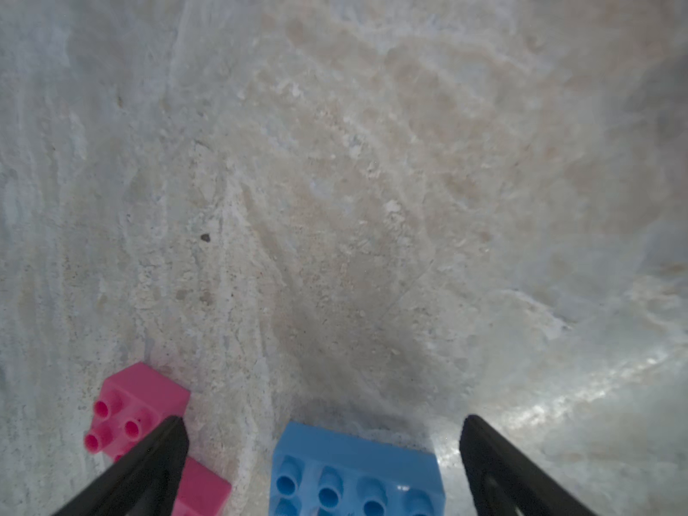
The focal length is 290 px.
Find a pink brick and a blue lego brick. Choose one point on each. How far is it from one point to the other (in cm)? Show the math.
Pink brick: pixel (139, 396), depth ≈ 12.8 cm
Blue lego brick: pixel (337, 474), depth ≈ 10.9 cm
Difference across the image ≈ 8.9 cm
Depth difference = 12.8 - 10.9 = 1.9 cm
Total distance = √(difference across the image² + depth difference²) = √(8.9² + 1.9²) = 9.1 cm
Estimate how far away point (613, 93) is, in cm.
9.6
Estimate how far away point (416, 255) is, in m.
0.114
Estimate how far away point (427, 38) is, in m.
0.107
